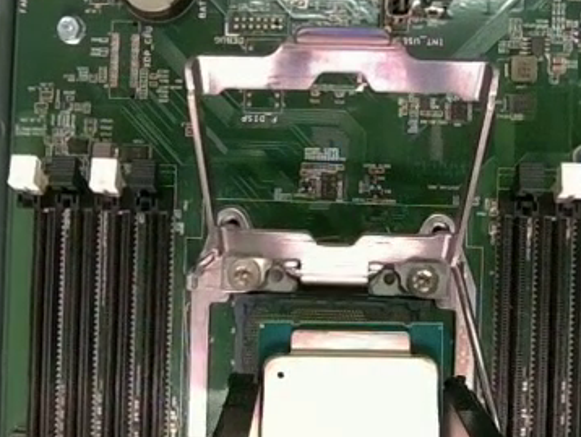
The camera depth at the socket near x=335, y=315 is 6.4in.
The depth of the point at x=177, y=13 is 6.9in.
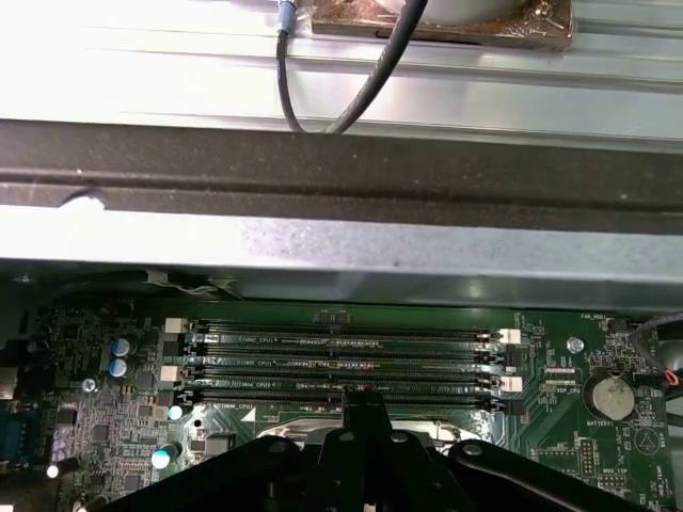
The camera depth at the point at x=541, y=368 is 8.1in.
The depth of the green board near x=85, y=427 is 7.6in.
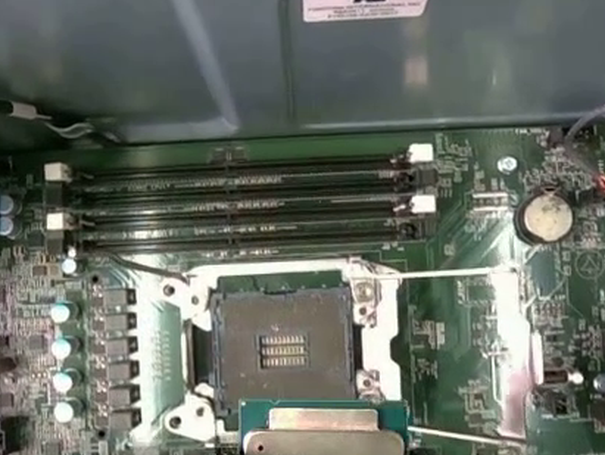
The camera depth at the point at x=554, y=111 is 9.6in.
The depth of the round coin battery near x=545, y=215 is 9.7in.
